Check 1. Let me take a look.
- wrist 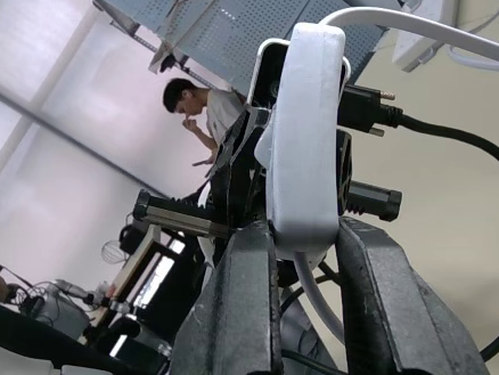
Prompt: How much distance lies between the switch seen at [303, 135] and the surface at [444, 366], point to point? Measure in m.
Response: 0.055 metres

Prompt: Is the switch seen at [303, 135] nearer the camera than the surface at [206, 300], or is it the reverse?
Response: The surface at [206, 300]

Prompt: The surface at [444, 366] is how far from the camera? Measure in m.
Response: 0.060 metres

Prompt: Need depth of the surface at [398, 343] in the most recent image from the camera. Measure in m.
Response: 0.062 metres

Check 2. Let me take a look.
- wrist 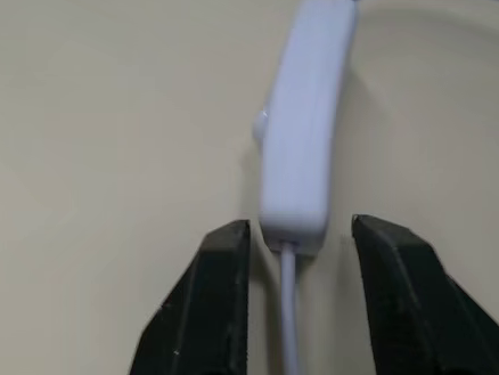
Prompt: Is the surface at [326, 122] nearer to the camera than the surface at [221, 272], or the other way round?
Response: The surface at [221, 272]

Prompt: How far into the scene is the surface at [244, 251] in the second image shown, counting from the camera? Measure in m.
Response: 0.083 metres

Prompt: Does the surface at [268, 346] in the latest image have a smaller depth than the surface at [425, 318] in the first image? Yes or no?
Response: No

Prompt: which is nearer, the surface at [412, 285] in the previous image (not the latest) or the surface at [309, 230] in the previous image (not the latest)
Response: The surface at [412, 285] in the previous image (not the latest)

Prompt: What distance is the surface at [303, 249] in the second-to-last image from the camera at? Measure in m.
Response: 0.096 metres

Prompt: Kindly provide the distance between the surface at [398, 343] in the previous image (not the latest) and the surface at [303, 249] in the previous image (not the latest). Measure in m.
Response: 0.037 metres

